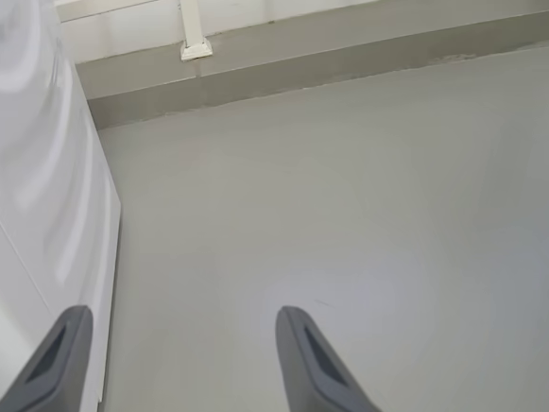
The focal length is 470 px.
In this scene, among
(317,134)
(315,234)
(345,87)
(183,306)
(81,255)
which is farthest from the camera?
(345,87)

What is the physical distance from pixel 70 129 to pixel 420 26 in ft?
2.70

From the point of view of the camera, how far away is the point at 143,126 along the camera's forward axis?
3.369 ft

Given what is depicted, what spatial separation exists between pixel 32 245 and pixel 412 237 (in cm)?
49.0

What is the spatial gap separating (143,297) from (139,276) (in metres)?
0.04

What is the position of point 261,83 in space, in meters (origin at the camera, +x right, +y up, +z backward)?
(-0.030, 0.262, -1.053)

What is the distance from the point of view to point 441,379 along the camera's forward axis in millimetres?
504

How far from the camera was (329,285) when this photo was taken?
2.011ft

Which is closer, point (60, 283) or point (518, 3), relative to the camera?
point (60, 283)

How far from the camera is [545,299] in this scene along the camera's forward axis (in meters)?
0.58

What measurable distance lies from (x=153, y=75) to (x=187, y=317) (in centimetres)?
65.0

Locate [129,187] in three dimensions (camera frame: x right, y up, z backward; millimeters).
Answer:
(-260, 35, -834)

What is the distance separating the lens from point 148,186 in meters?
0.83

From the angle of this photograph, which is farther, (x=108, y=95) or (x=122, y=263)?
(x=108, y=95)

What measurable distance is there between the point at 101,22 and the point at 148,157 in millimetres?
394

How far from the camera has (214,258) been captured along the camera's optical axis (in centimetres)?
66.5

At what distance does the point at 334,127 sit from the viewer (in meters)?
0.93

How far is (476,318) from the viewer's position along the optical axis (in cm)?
56.3

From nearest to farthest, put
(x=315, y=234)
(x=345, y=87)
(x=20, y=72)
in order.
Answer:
(x=20, y=72), (x=315, y=234), (x=345, y=87)

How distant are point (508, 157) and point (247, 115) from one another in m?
0.47

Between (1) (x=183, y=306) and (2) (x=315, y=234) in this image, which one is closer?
(1) (x=183, y=306)

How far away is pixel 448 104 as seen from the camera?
0.96 meters

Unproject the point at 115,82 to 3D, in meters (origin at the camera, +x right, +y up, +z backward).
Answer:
(-0.353, 0.280, -1.035)
